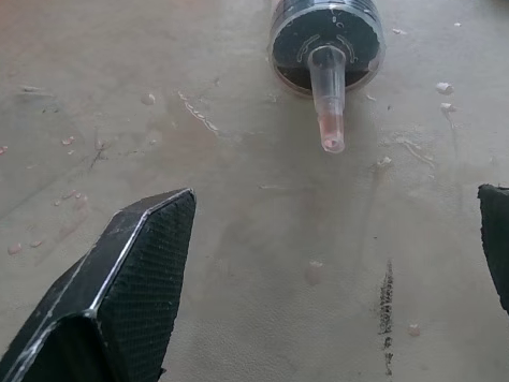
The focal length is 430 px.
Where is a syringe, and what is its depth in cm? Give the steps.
Position in the image: (326, 31)
Opposite edges: (271, 38), (382, 38)
Apparent size = 382 - 271 = 111 px
Physical size: about 3.5 cm
Depth = focal length * physical size / apparent size = 430 * 3.5 / 111 = 13.6 cm
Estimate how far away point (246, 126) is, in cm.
14.9
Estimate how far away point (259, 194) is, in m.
0.13
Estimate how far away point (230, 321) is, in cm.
10.9
